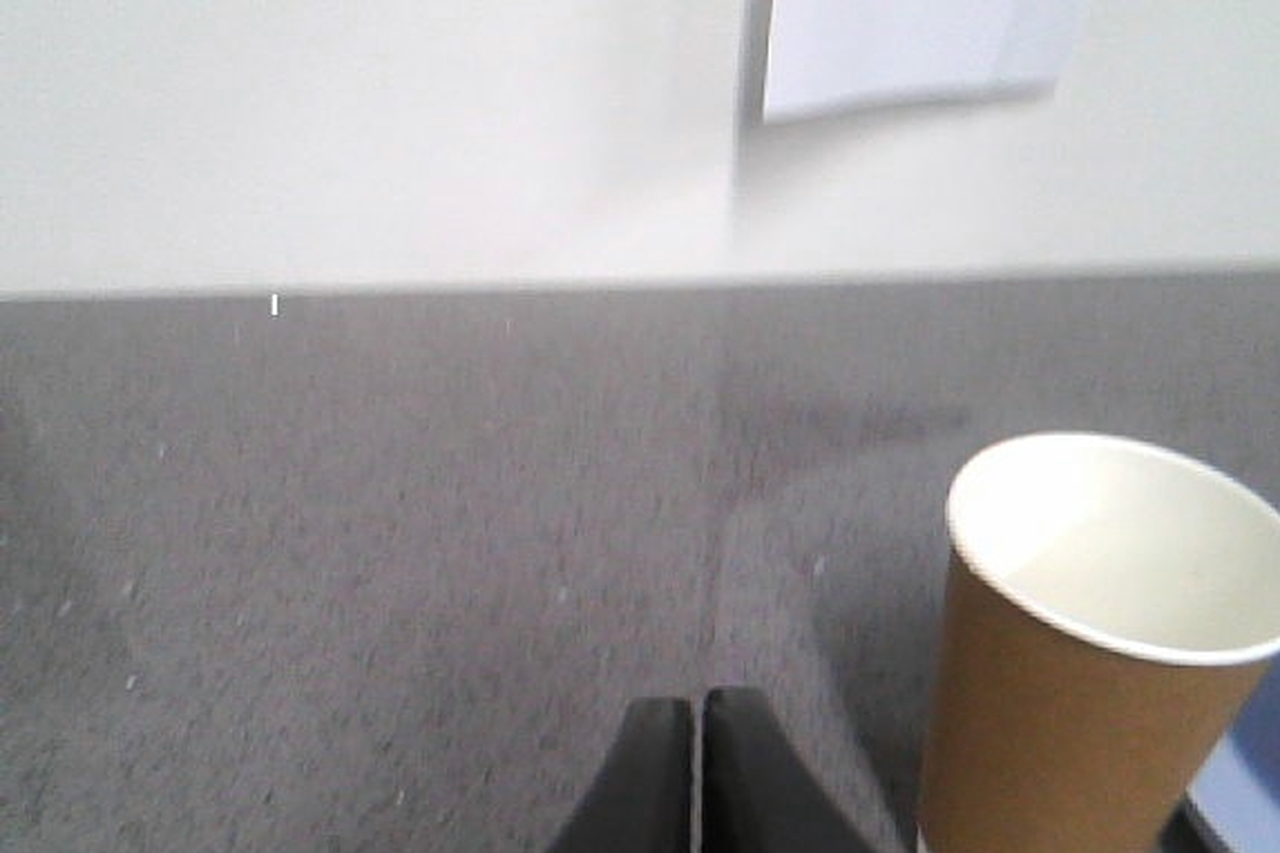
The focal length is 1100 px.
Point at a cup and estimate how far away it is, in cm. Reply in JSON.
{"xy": [1093, 695], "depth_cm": 25.6}
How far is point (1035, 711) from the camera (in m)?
0.270
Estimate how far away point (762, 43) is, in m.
0.607
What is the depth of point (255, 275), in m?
0.621
